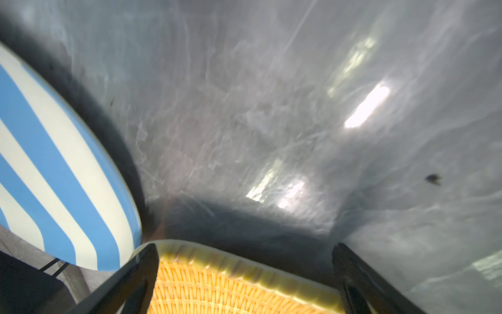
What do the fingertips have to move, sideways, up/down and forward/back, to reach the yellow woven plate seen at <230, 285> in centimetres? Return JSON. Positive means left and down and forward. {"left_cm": 0.7, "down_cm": 2.3, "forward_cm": -0.3}
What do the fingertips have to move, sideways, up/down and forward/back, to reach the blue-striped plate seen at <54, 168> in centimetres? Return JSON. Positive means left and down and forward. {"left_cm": 13.4, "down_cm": -2.1, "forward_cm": 4.7}
